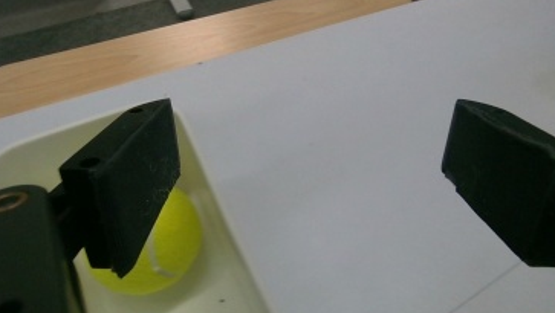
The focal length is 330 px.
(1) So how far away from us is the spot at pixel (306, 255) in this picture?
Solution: Roughly 9.5 inches.
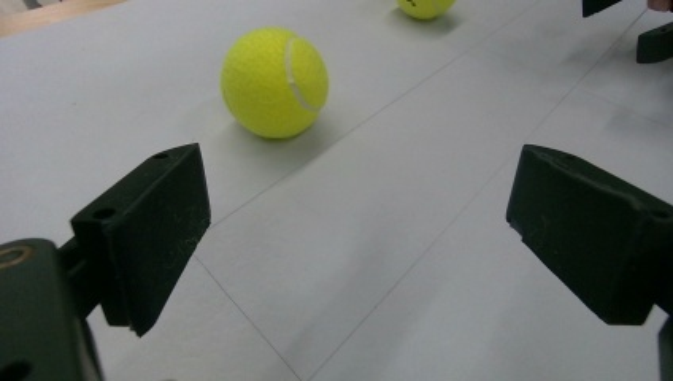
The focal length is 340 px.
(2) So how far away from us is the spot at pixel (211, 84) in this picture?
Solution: Roughly 10.6 inches.
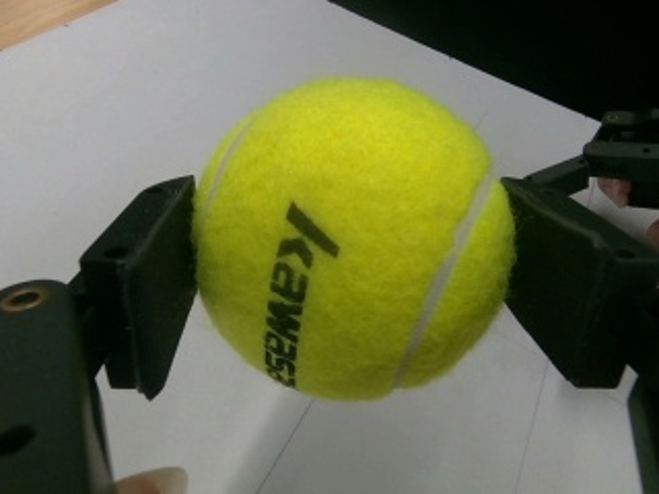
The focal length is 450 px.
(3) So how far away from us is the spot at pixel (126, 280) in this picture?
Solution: Roughly 2.8 inches.
